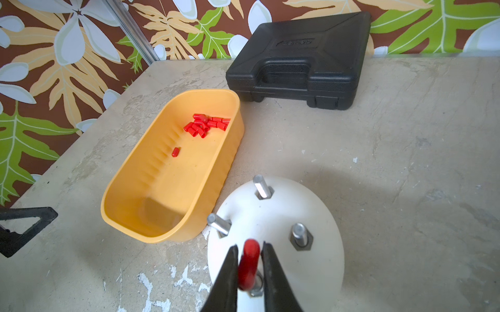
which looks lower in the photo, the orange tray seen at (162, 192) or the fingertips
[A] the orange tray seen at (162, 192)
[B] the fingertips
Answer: [B]
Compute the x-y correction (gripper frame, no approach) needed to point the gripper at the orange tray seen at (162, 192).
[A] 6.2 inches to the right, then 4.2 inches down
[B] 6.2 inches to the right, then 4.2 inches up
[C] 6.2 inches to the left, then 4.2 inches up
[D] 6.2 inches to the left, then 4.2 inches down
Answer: [D]
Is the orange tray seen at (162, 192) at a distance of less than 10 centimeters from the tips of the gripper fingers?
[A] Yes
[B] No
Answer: [B]
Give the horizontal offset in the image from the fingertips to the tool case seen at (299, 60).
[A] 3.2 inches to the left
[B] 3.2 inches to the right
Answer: [B]
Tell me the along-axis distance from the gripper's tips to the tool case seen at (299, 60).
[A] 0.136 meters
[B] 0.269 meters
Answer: [B]
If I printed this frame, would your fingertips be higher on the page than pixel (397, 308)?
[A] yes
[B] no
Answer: [A]
